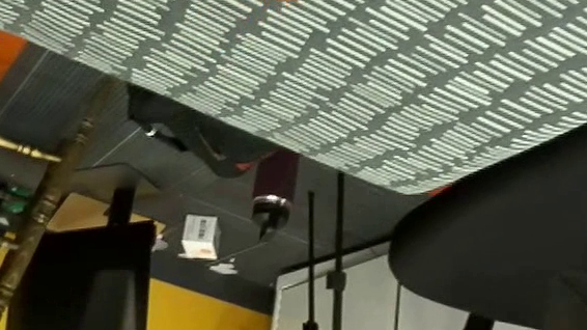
- Which is nearer in depth, pixel (213,137) or pixel (115,213)? Answer in JSON.
- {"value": "pixel (213,137)"}
- How much extra depth does pixel (73,85) have over pixel (482,203) in metres? Answer in JSON.
- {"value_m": 0.83}
- is pixel (8,289) further away than 3 meters from cam
Answer in JSON.
- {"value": false}
